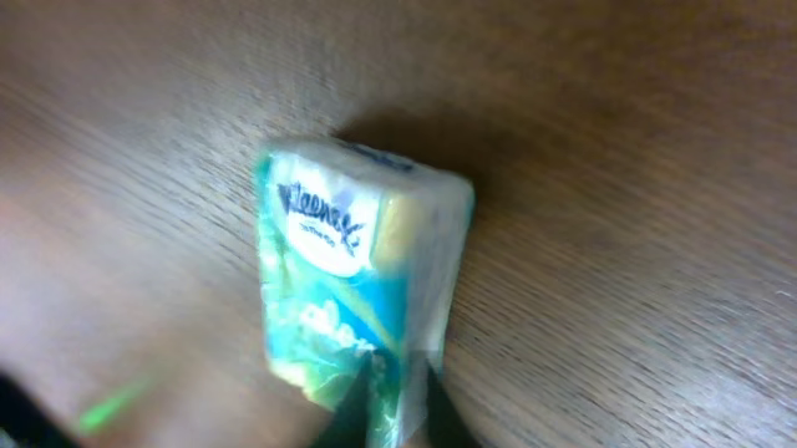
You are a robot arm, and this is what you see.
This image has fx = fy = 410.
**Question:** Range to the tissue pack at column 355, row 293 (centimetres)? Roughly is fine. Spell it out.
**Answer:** Eight centimetres.

